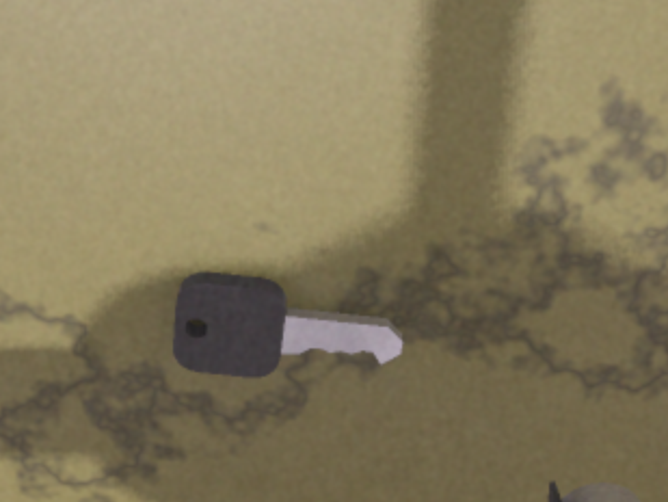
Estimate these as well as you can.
> Can you tell me whether the spot at pixel <174, 397> or the spot at pixel <264, 81> is closer to the camera?
the spot at pixel <264, 81>
> Find the real distance, not the image one, between the spot at pixel <174, 397> and the key at pixel <262, 327>. In mm, please. No need to be exact. Say it as you would aloud.
twenty-five millimetres
> What depth does the camera see the key at pixel <262, 327> at? In mm, please. No need to be exact. Say it as you would aloud.
one hundred sixty-one millimetres
> Is the spot at pixel <189, 310> nearer than 350 millimetres to the camera or not? Answer yes or no.
yes
